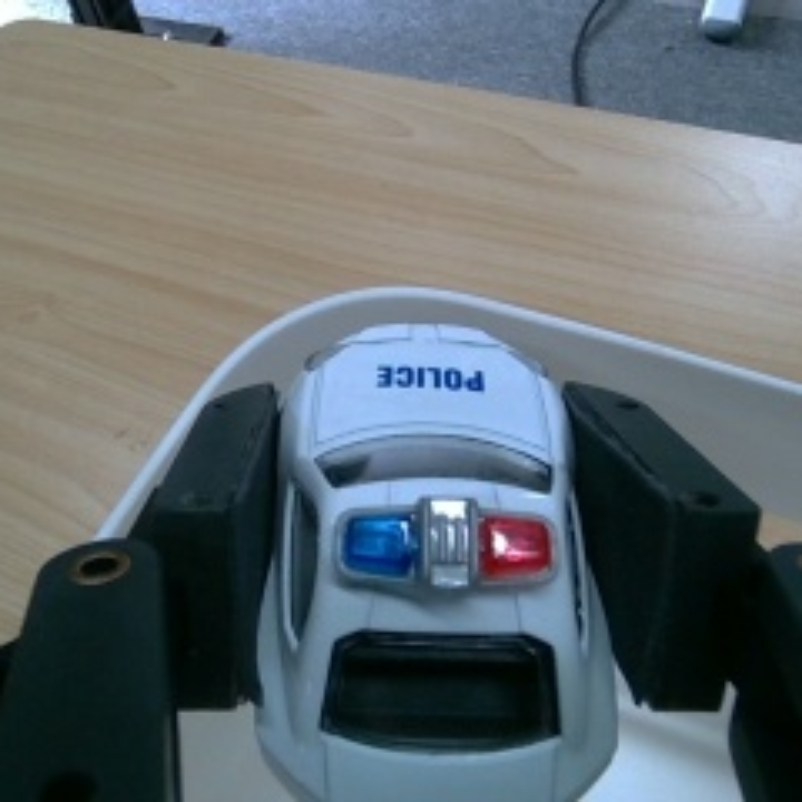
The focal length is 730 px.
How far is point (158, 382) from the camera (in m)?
0.307
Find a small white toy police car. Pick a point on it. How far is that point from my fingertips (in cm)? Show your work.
Where the fingertips would meet: pixel (413, 442), depth ≈ 11.2 cm
Small white toy police car: pixel (439, 663), depth ≈ 7.7 cm
Ahead = object depth − fingertip depth = 7.7 − 11.2 = -3.5 cm
Right of the fingertips ≈ 0.0 cm
Down from the fingertips ≈ 2.1 cm
Total distance = √(ahead² + right² + down²) = √((-3.5)² + 0.0² + 2.1²) = 4.1 cm
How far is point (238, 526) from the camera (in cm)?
7.3
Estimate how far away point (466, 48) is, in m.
1.399
